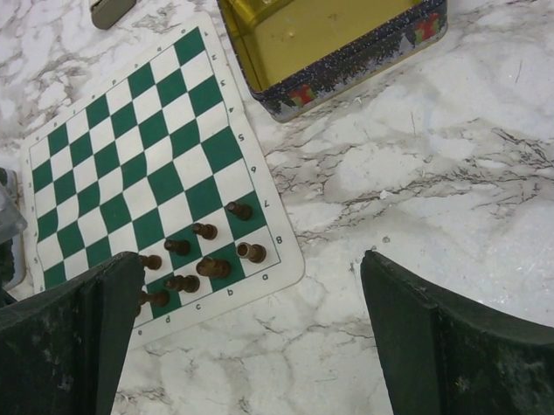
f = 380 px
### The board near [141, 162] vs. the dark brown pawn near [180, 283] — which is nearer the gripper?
The dark brown pawn.

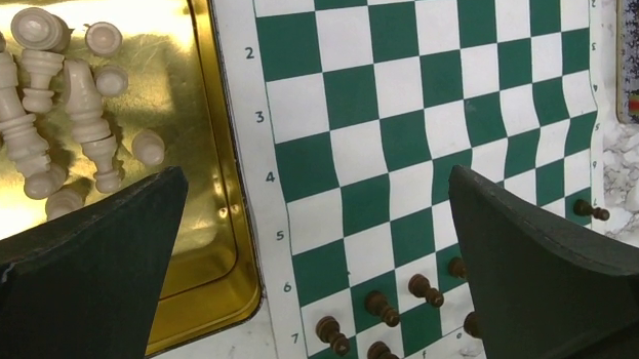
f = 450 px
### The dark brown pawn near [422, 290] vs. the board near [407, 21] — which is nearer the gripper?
The board.

